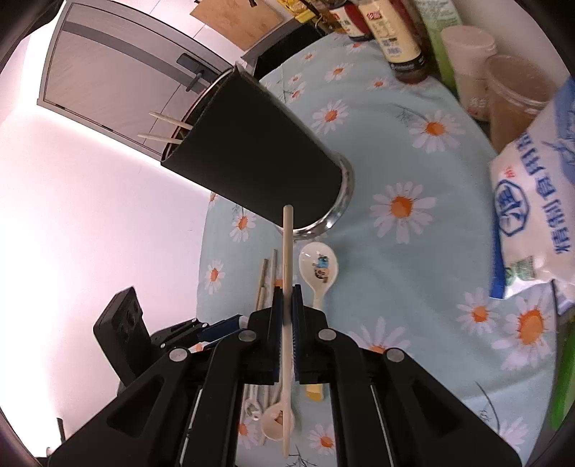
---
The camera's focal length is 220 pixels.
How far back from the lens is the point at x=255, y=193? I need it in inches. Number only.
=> 7.2
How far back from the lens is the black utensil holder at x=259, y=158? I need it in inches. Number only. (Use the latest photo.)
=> 6.1
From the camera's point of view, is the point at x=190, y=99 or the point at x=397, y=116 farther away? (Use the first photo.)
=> point at x=190, y=99
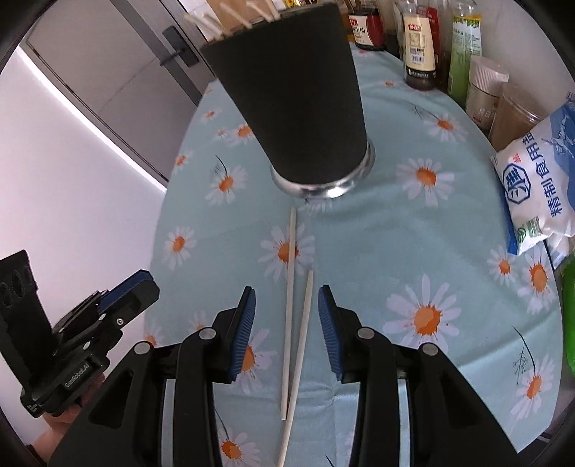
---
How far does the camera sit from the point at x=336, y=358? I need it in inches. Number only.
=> 2.9
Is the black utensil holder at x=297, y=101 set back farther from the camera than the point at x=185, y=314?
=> No
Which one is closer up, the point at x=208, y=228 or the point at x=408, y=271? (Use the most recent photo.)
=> point at x=408, y=271
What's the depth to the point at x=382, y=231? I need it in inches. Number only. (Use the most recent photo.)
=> 7.0
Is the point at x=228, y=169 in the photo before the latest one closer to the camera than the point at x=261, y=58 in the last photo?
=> No
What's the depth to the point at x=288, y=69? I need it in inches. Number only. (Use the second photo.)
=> 4.1
